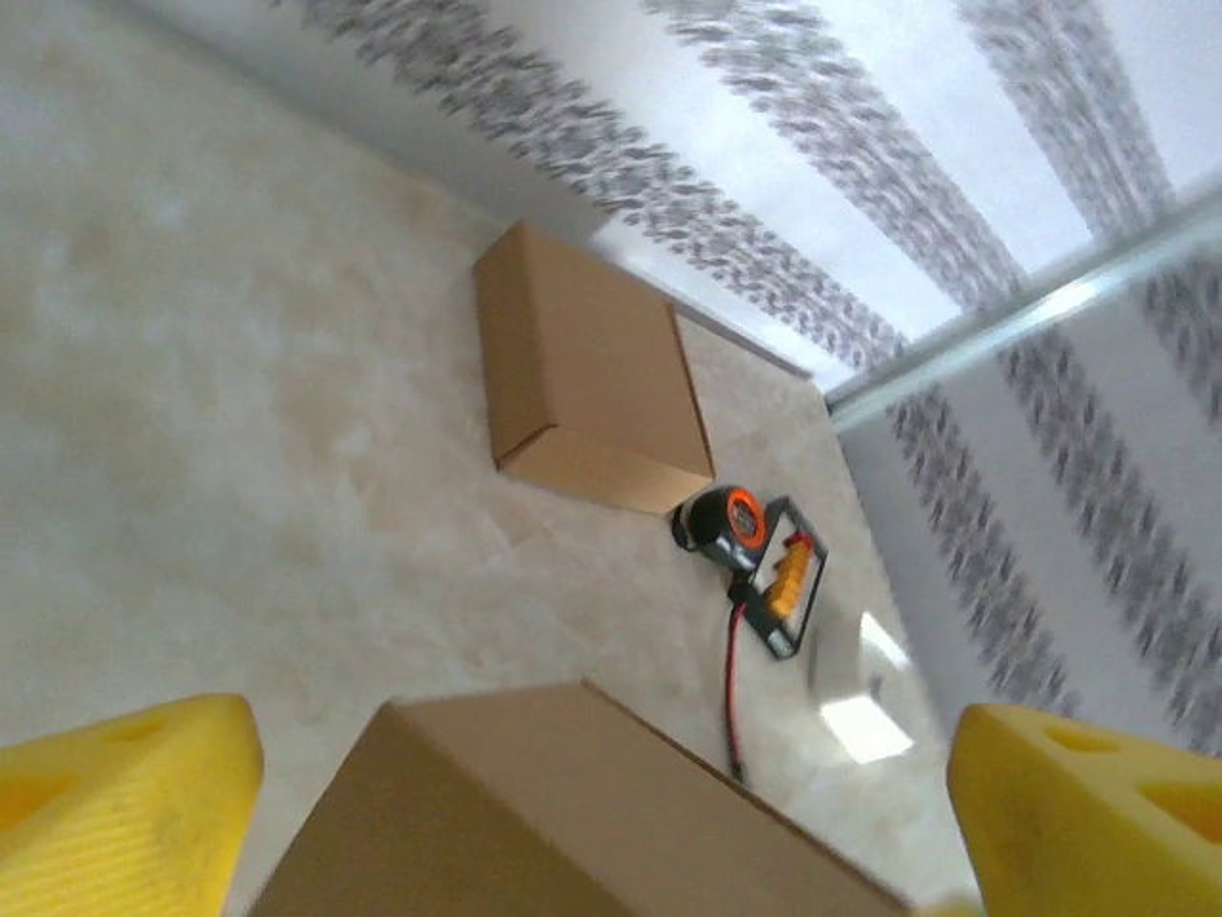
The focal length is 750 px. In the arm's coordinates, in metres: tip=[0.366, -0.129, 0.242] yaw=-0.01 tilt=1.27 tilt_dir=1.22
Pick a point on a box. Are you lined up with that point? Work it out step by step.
Box: at (596, 419)
Spot straight below the gripper: (33, 911)
Gap right in the picture ~ 0.167 m
Gap up in the picture ~ 0.263 m
Picture right, in the arm's axes = (cos(yaw), sin(yaw)) = (cos(-0.01), sin(-0.01)) = (1.000, -0.010)
Picture up, in the arm's axes = (-sin(yaw), cos(yaw)) = (0.010, 1.000)
Move = gap right * picture right + gap up * picture up = 0.167 * (1.000, -0.010) + 0.263 * (0.010, 1.000) = (0.170, 0.261) m
New position = tip + move = (0.366, -0.129) + (0.170, 0.261) = (0.536, 0.132) m
Length of the move = sqrt(0.170**2 + 0.261**2) = 0.311 m
Lined up (within 0.02 m)? 0.311 >= 0.02, so no
